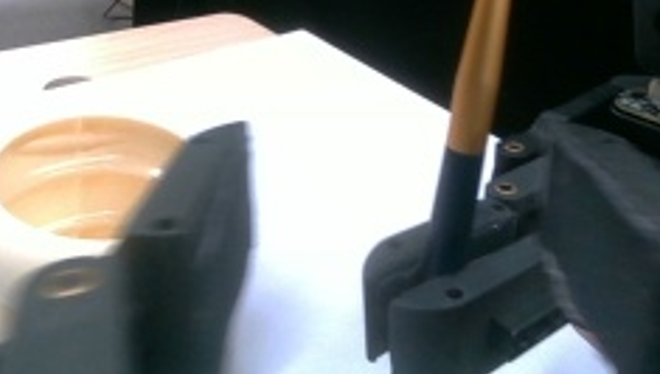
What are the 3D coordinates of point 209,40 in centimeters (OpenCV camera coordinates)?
(-12.2, -14.9, 61.1)

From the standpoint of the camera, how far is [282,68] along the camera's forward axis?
559 millimetres

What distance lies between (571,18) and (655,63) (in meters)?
0.880

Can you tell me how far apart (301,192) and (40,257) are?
0.760 ft

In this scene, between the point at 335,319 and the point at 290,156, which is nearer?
the point at 335,319

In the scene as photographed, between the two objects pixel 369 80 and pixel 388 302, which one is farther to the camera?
pixel 369 80

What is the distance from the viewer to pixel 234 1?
1.510m

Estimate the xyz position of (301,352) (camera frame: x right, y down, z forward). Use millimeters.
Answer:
(-14, 81, 311)

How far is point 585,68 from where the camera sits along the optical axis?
38.70 inches

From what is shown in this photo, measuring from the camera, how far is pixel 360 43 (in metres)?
1.281

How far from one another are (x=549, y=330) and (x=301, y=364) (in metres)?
0.193

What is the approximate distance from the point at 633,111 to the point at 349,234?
0.236 metres

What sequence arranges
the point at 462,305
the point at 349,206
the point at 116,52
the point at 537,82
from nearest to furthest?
the point at 462,305 < the point at 349,206 < the point at 116,52 < the point at 537,82

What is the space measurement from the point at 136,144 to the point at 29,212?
0.167ft

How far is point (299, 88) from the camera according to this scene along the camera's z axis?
53.6cm

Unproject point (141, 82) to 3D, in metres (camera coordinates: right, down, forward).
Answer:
(-0.149, -0.083, 0.481)

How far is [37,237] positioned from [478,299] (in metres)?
0.148

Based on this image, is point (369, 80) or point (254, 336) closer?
point (254, 336)

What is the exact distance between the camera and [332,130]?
49.0cm

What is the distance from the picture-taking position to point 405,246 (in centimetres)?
12.9

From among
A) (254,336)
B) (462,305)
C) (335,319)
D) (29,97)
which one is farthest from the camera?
(29,97)

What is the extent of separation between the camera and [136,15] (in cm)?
143.2

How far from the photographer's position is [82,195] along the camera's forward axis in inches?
11.01
